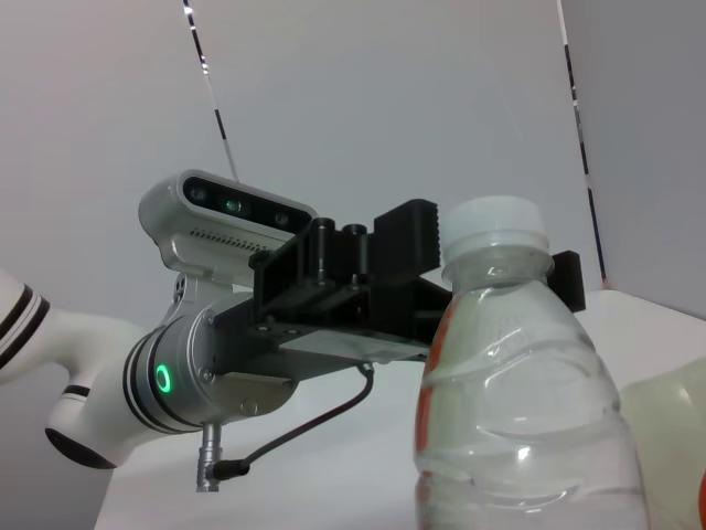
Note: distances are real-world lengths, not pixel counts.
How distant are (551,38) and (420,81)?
16.2 centimetres

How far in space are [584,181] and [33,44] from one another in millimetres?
636

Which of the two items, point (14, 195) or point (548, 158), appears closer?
point (14, 195)

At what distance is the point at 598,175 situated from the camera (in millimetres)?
800

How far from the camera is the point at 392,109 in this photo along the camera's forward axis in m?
0.772

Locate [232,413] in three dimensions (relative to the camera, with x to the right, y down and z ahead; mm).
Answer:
(-54, 62, 281)

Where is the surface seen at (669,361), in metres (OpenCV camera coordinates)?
(0.283, 0.087, 0.618)

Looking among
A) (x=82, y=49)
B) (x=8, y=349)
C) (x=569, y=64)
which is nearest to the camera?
(x=8, y=349)

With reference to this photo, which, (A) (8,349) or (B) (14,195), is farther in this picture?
(B) (14,195)

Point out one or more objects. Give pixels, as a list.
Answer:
- bottle [519, 387]

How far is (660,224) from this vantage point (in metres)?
0.714

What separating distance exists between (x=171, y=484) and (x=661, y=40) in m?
0.613

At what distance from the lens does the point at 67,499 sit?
2.496 feet

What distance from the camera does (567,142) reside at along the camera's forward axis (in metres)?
0.812

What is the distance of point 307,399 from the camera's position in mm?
728

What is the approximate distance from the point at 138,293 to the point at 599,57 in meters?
0.574

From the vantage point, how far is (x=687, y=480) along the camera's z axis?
41.7cm

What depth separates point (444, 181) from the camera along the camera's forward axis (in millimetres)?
798
